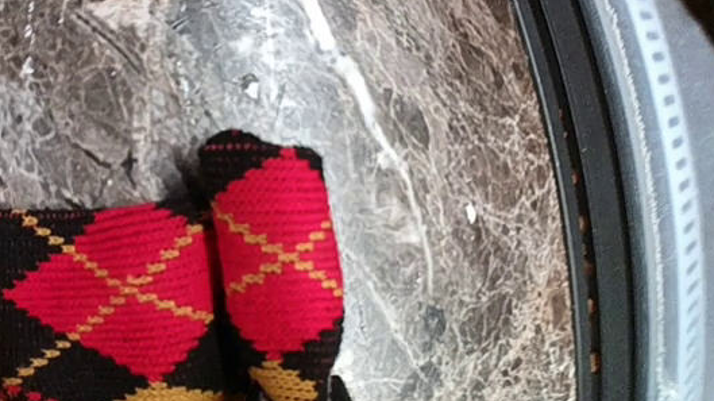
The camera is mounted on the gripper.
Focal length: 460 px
### Which way should I push the knit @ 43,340 to get it closer to the argyle sock @ 267,192: right or left, from the camera's view? Format: JSON
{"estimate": "right"}

### In the camera's view, shifting the gripper which way, left or right, would widen the sideways gap to the knit? Format: JSON
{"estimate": "right"}

